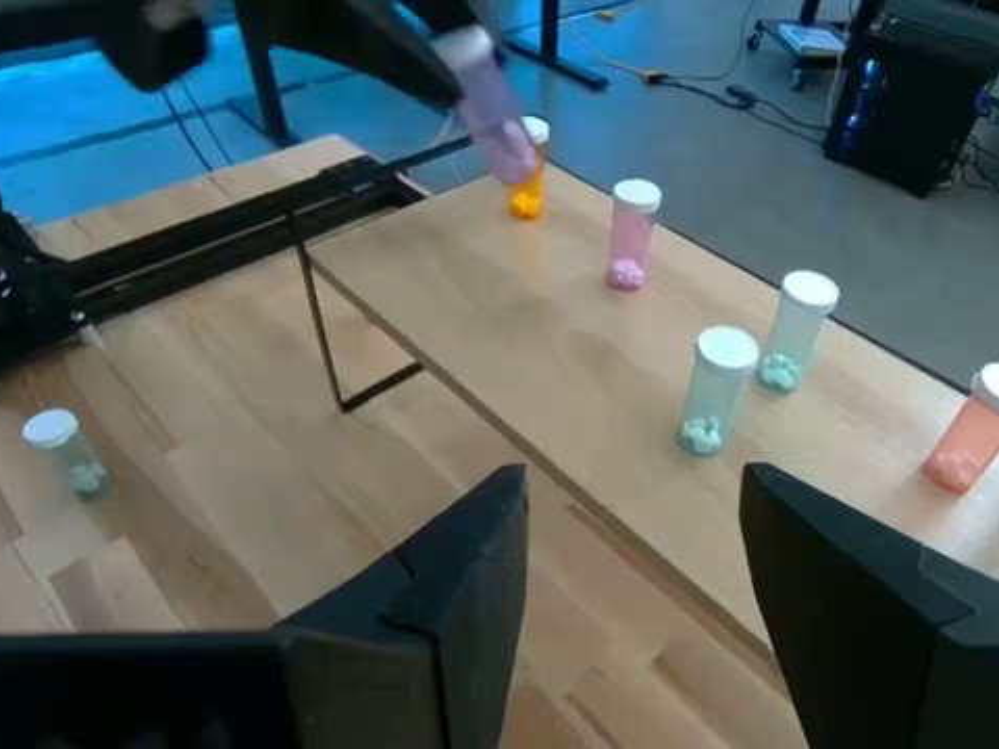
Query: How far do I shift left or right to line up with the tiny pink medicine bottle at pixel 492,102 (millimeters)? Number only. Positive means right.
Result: -50
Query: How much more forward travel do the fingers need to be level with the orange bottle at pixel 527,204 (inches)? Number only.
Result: 14.5
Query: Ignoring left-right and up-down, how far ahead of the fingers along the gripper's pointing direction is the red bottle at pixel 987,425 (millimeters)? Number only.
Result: 170
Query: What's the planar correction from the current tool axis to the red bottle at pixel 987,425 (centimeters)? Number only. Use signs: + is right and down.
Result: [16.5, 6.8]
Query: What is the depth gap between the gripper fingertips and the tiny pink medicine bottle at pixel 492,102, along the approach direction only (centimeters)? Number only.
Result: 21.4
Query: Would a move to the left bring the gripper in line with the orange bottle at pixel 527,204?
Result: yes
